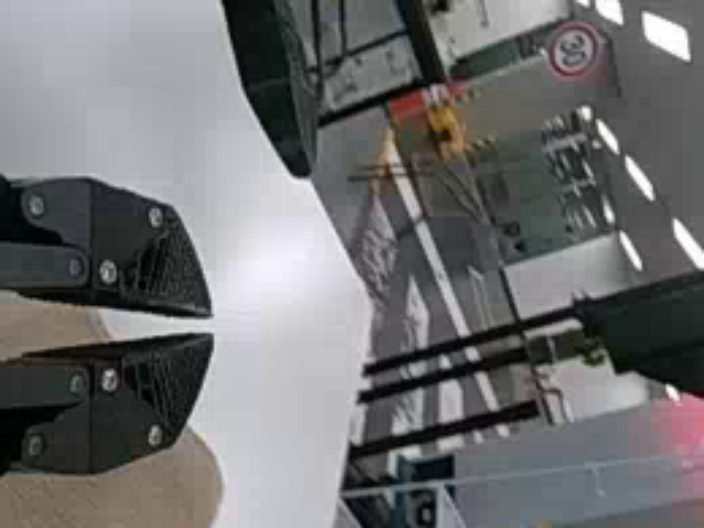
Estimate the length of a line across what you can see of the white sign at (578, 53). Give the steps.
Real size ~ 56.1 cm
Edge pixels: (557, 32), (592, 66)
Size in pixels = sqrt((592 - 557)**2 + (66 - 32)**2) = 49 px
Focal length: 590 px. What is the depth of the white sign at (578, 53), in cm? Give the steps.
Distance = focal length * real size / size in pixels = 590 * 56.1 / 49 = 675.5 cm
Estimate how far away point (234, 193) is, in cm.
53.8
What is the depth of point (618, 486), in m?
2.252
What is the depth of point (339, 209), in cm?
346.4
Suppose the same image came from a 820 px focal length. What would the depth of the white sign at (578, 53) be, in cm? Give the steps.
Distance = focal length * real size / size in pixels = 820 * 56.1 / 49 = 938.8 cm
